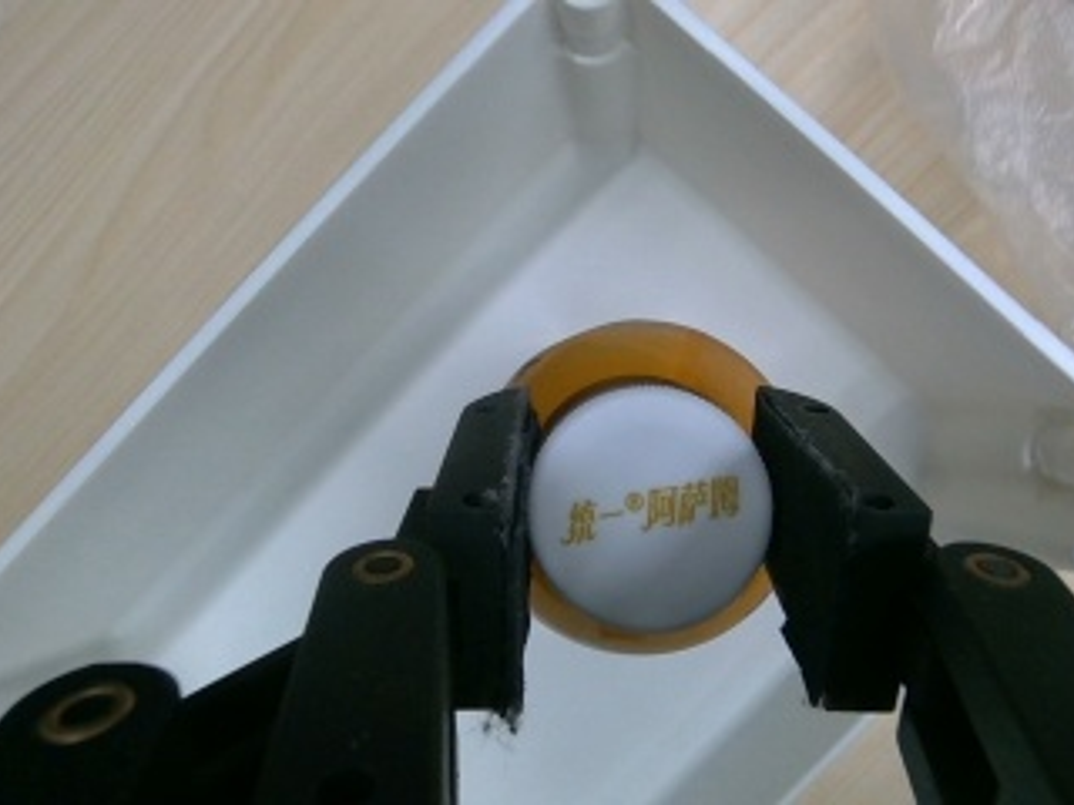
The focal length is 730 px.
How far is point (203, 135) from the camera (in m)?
0.269
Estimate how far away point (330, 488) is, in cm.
26.0
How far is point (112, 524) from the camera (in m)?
0.209
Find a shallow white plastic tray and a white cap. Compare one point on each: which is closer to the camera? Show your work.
Shallow white plastic tray: at (602, 182), depth ≈ 25.5 cm
White cap: at (652, 498), depth ≈ 9.1 cm
Depths: 9.1 < 25.5
Closer: white cap
